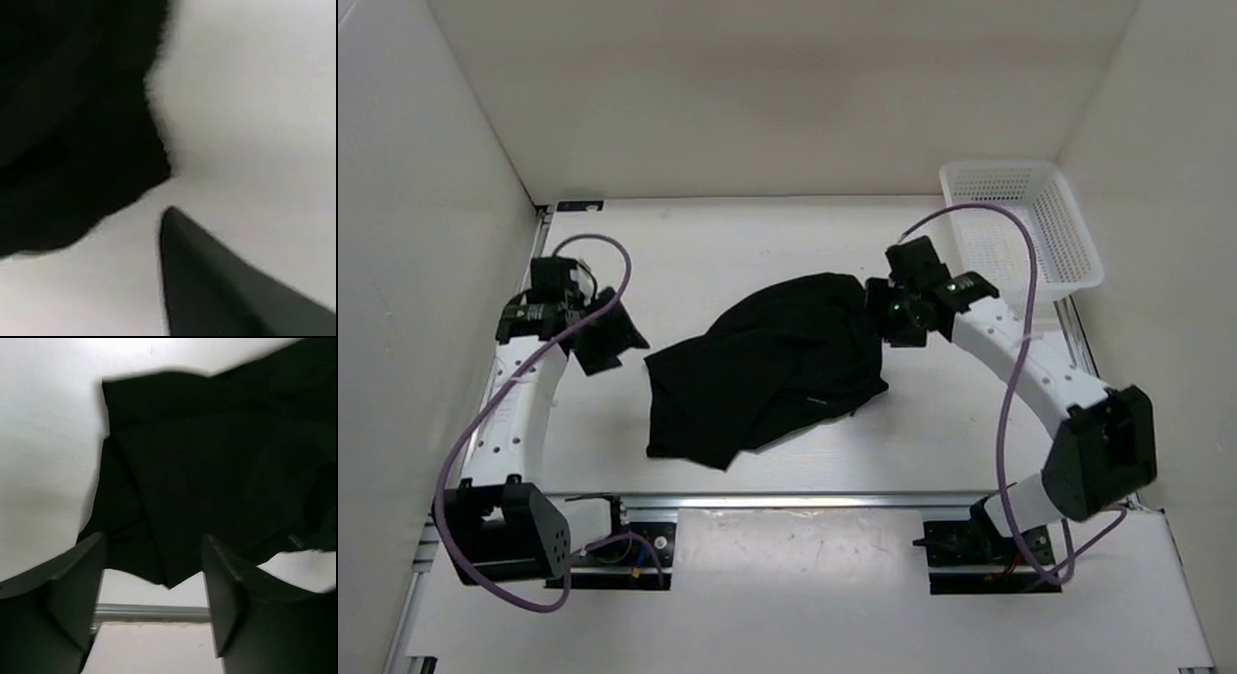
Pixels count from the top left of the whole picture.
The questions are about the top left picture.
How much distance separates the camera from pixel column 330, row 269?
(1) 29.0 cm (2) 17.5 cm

1

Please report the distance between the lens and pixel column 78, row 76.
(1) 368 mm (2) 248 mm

2

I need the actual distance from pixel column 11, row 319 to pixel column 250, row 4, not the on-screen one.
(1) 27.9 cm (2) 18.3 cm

2

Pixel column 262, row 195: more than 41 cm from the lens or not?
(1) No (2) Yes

1

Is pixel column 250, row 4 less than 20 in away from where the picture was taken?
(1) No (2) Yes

2

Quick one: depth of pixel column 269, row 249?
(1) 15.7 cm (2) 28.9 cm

2

